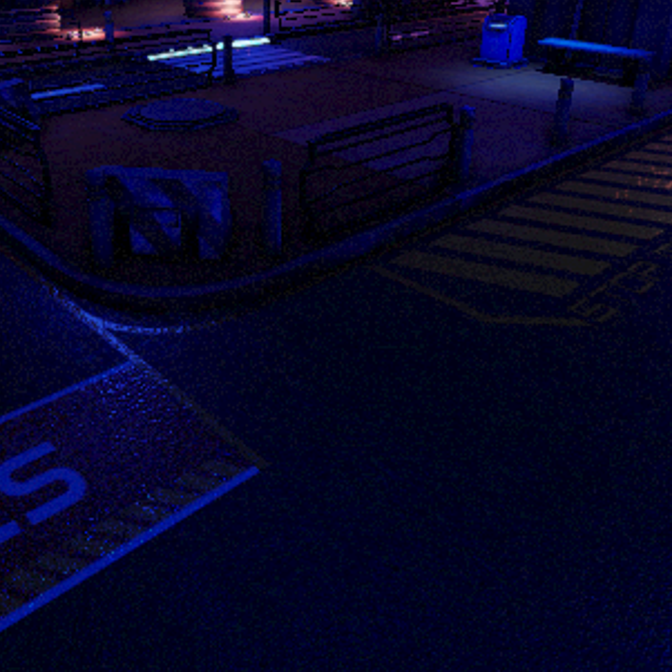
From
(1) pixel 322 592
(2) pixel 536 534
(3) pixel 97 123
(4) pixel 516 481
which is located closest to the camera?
(1) pixel 322 592

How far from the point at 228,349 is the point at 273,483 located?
5.75ft

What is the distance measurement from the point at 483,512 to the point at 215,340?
2905 mm

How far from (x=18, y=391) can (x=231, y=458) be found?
202cm

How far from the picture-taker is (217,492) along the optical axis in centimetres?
521

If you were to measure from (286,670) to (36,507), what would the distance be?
6.71ft

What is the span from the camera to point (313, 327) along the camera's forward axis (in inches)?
280

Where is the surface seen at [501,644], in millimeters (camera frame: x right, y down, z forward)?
(892, 1666, 4412)

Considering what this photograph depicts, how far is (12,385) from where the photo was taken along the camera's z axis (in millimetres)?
6079

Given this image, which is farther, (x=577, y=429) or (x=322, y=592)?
(x=577, y=429)

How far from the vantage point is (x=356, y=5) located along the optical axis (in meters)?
23.4

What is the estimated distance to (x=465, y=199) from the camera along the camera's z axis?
9.68 meters

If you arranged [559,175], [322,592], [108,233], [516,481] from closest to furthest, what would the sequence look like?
[322,592]
[516,481]
[108,233]
[559,175]

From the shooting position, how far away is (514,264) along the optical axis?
845 cm

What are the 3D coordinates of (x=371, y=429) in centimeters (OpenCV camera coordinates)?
(25, 69, 587)

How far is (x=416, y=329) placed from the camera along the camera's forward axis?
7159 millimetres

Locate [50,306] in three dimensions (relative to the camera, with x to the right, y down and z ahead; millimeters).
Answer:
(-2964, -323, 7183)

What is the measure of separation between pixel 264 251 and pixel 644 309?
4016 millimetres

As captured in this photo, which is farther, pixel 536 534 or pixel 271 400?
pixel 271 400

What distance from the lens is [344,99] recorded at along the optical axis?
1415 cm

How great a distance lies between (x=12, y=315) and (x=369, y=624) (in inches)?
183

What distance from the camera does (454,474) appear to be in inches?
217

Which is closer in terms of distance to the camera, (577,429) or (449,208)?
(577,429)
